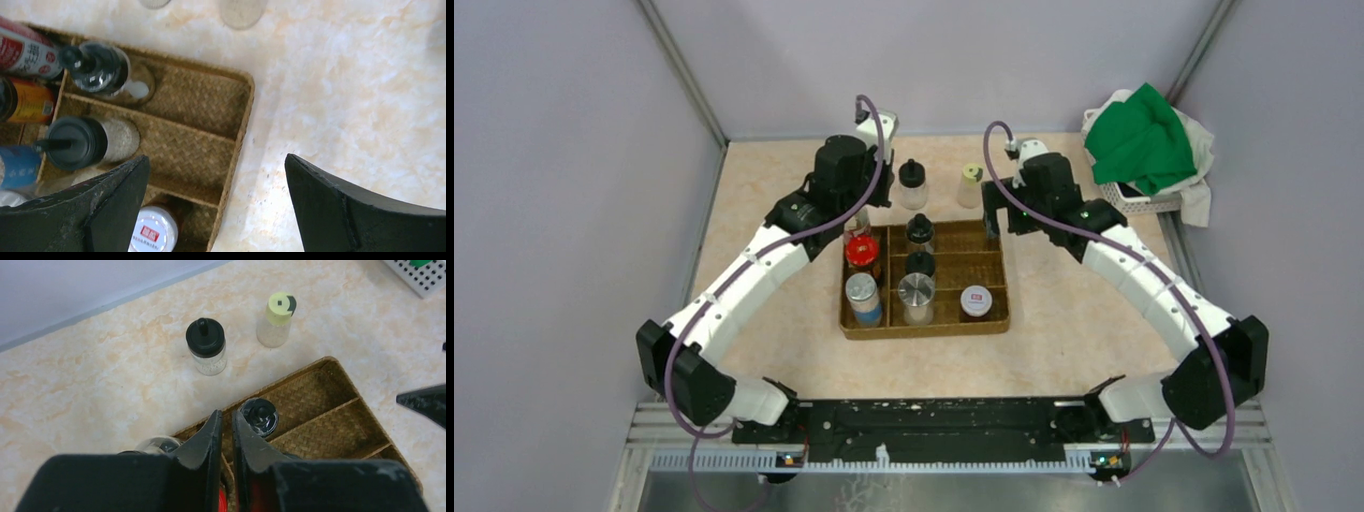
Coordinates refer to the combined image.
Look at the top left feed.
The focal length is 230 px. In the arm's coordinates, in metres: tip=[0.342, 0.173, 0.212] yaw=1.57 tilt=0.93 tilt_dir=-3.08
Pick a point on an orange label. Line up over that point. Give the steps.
Orange label: pixel (29, 99)
Where the gripper would land: (230, 149)
Offset right in the image ≈ -0.252 m
Offset up in the image ≈ 0.062 m
Image right, in the arm's axes = (cos(yaw), sin(yaw)) = (cos(1.57), sin(1.57)) = (0.001, 1.000)
Image up, in the arm's axes = (-sin(yaw), cos(yaw)) = (-1.000, 0.001)
Move = offset right * image right + offset up * image up = -0.252 * (0.001, 1.000) + 0.062 * (-1.000, 0.001) = (-0.062, -0.252) m
New position = tip + move = (0.342, 0.173) + (-0.062, -0.252) = (0.280, -0.079) m
Distance to move = sqrt((-0.062)^2 + (-0.252)^2) = 0.260 m
Lined up to begin with (within 0.02 m)? 0.260 >= 0.02, so no
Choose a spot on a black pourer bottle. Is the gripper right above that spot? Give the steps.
Black pourer bottle: pixel (97, 66)
Where the gripper would land: (230, 149)
Offset right in the image ≈ -0.133 m
Offset up in the image ≈ 0.089 m
Image right, in the arm's axes = (cos(yaw), sin(yaw)) = (cos(1.57), sin(1.57)) = (0.001, 1.000)
Image up, in the arm's axes = (-sin(yaw), cos(yaw)) = (-1.000, 0.001)
Move = offset right * image right + offset up * image up = -0.133 * (0.001, 1.000) + 0.089 * (-1.000, 0.001) = (-0.089, -0.133) m
New position = tip + move = (0.342, 0.173) + (-0.089, -0.133) = (0.253, 0.040) m
Distance to move = sqrt((-0.089)^2 + (-0.133)^2) = 0.160 m
Lined up (within 0.02 m)? 0.160 >= 0.02, so no
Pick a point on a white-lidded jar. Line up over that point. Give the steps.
White-lidded jar: pixel (153, 231)
Where the gripper would land: (230, 149)
Offset right in the image ≈ -0.082 m
Offset up in the image ≈ -0.091 m
Image right, in the arm's axes = (cos(yaw), sin(yaw)) = (cos(1.57), sin(1.57)) = (0.001, 1.000)
Image up, in the arm's axes = (-sin(yaw), cos(yaw)) = (-1.000, 0.001)
Move = offset right * image right + offset up * image up = -0.082 * (0.001, 1.000) + (-0.091) * (-1.000, 0.001) = (0.091, -0.082) m
New position = tip + move = (0.342, 0.173) + (0.091, -0.082) = (0.433, 0.091) m
Distance to move = sqrt(0.091^2 + (-0.082)^2) = 0.122 m
Lined up to begin with (within 0.02 m)? 0.122 >= 0.02, so no
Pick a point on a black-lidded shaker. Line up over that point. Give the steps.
Black-lidded shaker: pixel (87, 141)
Where the gripper would land: (230, 149)
Offset right in the image ≈ -0.152 m
Offset up in the image ≈ 0.010 m
Image right, in the arm's axes = (cos(yaw), sin(yaw)) = (cos(1.57), sin(1.57)) = (0.001, 1.000)
Image up, in the arm's axes = (-sin(yaw), cos(yaw)) = (-1.000, 0.001)
Move = offset right * image right + offset up * image up = -0.152 * (0.001, 1.000) + 0.010 * (-1.000, 0.001) = (-0.010, -0.152) m
New position = tip + move = (0.342, 0.173) + (-0.010, -0.152) = (0.332, 0.021) m
Distance to move = sqrt((-0.010)^2 + (-0.152)^2) = 0.152 m
Lined up to begin with (within 0.02 m)? 0.152 >= 0.02, so no
